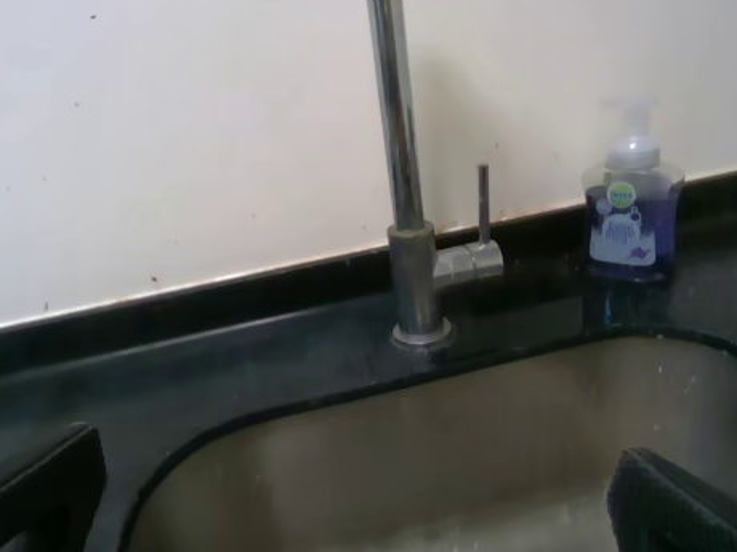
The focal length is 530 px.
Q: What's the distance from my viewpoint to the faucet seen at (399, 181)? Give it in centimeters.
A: About 40.4 centimeters.
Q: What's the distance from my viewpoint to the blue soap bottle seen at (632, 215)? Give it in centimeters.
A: About 49.5 centimeters.
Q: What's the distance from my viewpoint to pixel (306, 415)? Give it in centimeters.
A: About 39.4 centimeters.
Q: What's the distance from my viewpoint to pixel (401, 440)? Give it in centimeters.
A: About 41.9 centimeters.
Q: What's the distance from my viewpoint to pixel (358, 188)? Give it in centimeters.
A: About 50.3 centimeters.
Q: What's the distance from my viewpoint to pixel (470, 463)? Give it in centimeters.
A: About 44.1 centimeters.
